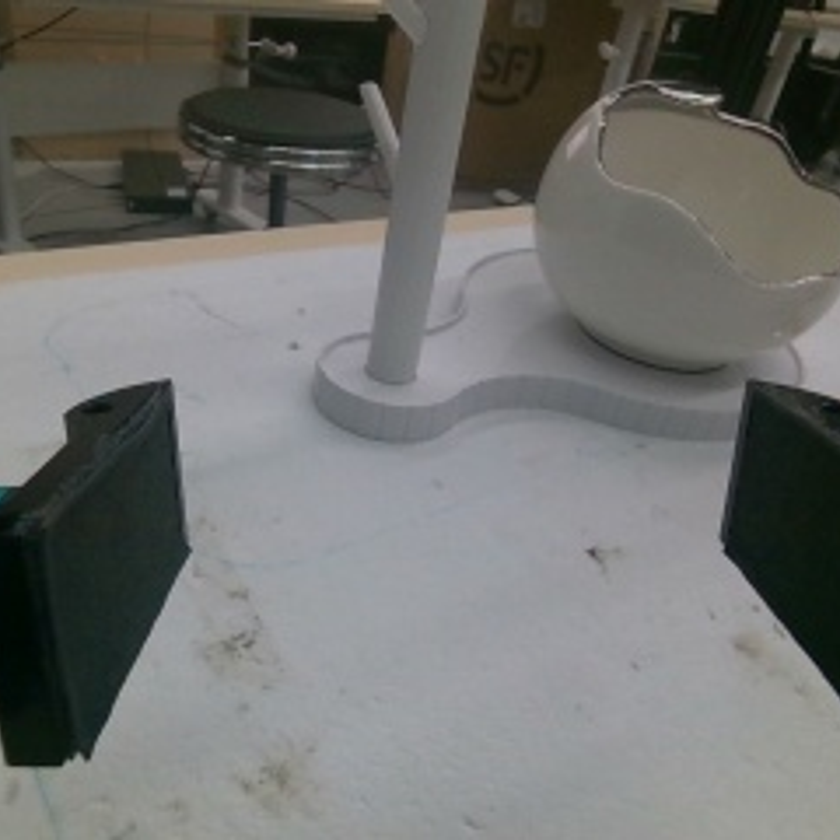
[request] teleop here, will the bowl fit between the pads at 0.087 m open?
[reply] nope
